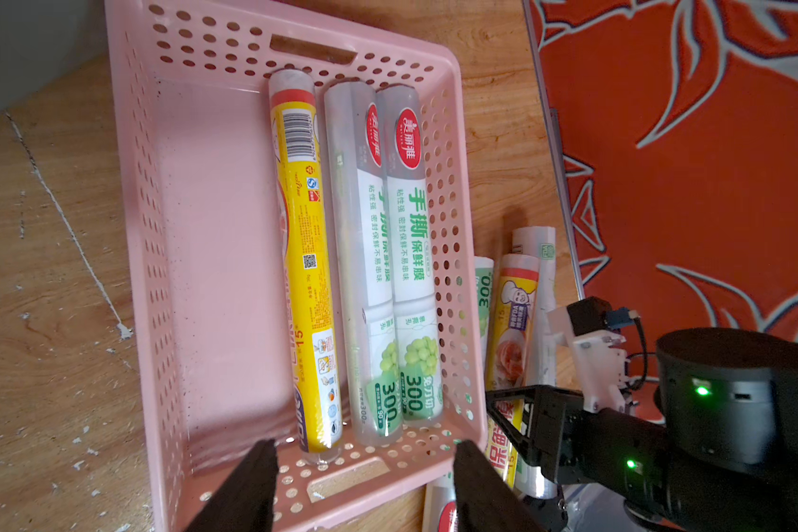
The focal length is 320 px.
Relative to the claw's center line in the wrist camera, how far up or down is the pink basket at (x=193, y=57)? I need it in cm.
=> Should be 11.6 cm up.
Is the pink basket at (x=193, y=57) on the left or right of the gripper as seen in the photo?
=> The pink basket at (x=193, y=57)? left.
Advance the TCP 30 cm along its approach direction: would it remain short of the pink basket at (x=193, y=57)? Return a boolean.
=> False
